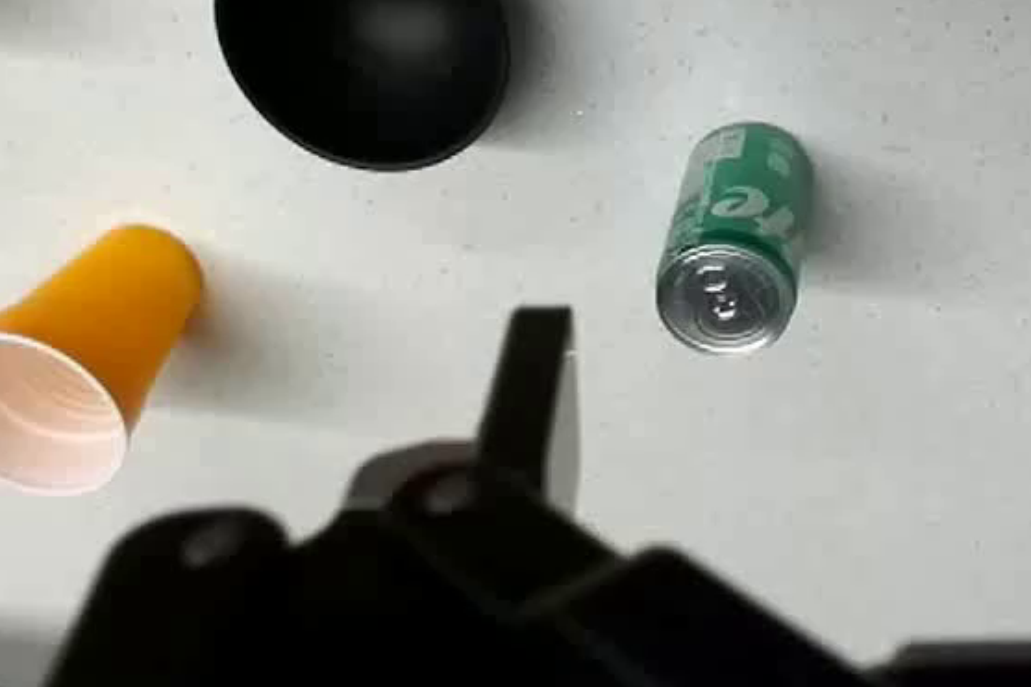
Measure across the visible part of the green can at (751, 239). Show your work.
Physical size ≈ 5.4 cm
Opposite edges: (671, 226), (804, 249)
Apparent size = √((804 - 671)² + (249 - 226)²) = 135 px
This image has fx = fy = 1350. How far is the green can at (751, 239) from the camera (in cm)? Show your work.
Distance from the camera = focal length × physical size / apparent size = 1350 × 5.4 / 135 = 54.0 cm
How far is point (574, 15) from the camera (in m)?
0.591
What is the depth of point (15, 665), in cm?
88.0
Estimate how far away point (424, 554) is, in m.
0.107
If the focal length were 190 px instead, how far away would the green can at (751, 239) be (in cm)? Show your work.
Distance from the camera = focal length × physical size / apparent size = 190 × 5.4 / 135 = 7.6 cm
